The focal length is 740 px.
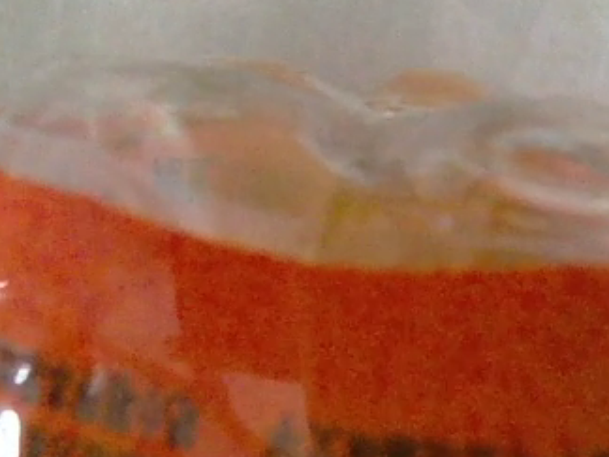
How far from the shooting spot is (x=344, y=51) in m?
0.087

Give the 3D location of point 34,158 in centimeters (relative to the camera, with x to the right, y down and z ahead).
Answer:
(-3.3, -0.9, 9.1)

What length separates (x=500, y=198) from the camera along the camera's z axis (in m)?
0.091

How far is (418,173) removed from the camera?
0.298 ft

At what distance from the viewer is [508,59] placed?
3.45 inches

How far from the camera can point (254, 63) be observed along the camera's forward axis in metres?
0.088

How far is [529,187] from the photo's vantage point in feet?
0.299

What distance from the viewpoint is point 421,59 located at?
8.8 centimetres

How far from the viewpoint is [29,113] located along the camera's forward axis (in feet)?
0.294

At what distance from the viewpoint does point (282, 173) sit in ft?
0.296

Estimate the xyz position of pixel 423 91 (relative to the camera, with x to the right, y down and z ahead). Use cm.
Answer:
(1.5, -1.7, 8.9)
